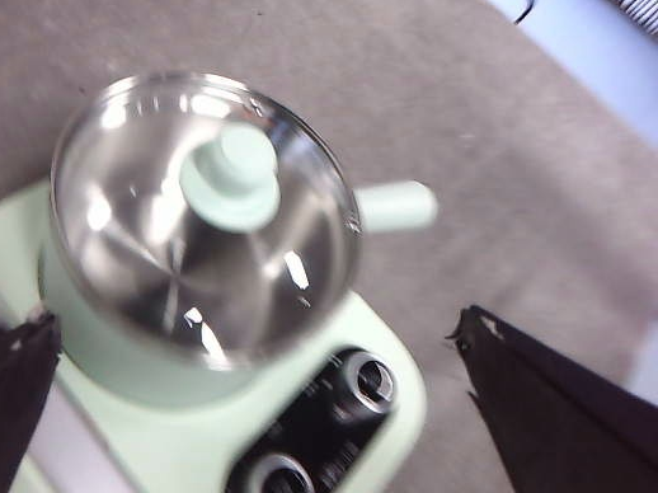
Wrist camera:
is the lid thinner than 23 cm across
yes

What's the camera's distance to the lid?
25.9 cm

